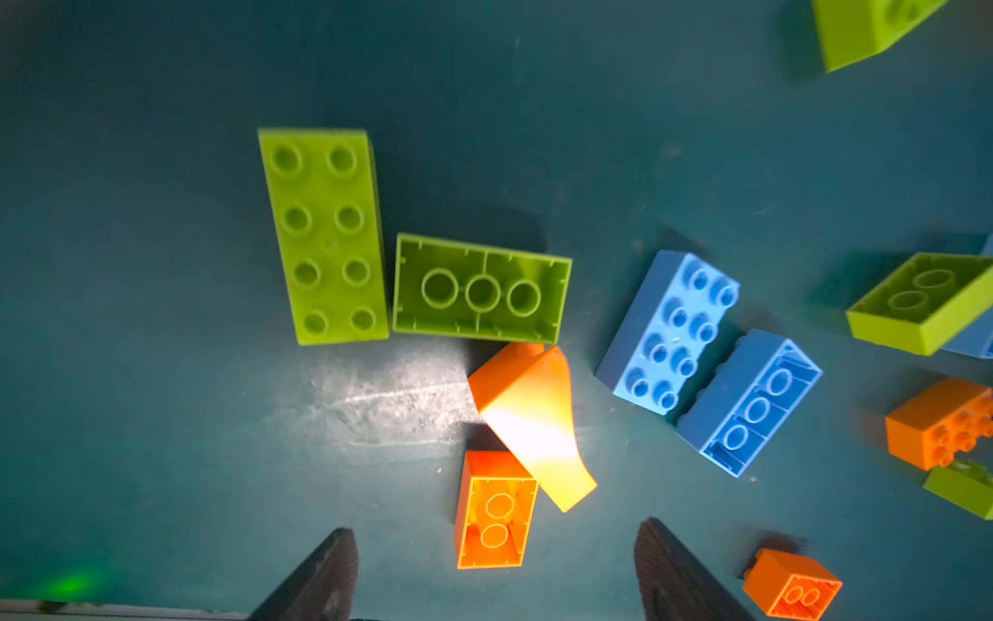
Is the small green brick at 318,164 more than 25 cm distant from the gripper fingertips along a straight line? no
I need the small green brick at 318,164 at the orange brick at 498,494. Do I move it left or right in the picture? right
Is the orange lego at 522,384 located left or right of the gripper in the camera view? right
